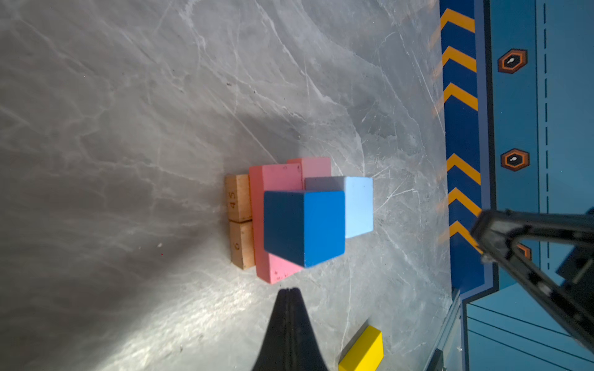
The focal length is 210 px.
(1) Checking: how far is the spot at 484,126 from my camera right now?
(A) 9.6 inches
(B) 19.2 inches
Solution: (B)
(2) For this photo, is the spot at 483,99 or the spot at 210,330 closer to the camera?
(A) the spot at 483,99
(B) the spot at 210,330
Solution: (B)
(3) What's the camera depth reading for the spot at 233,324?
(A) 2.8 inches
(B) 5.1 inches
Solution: (B)
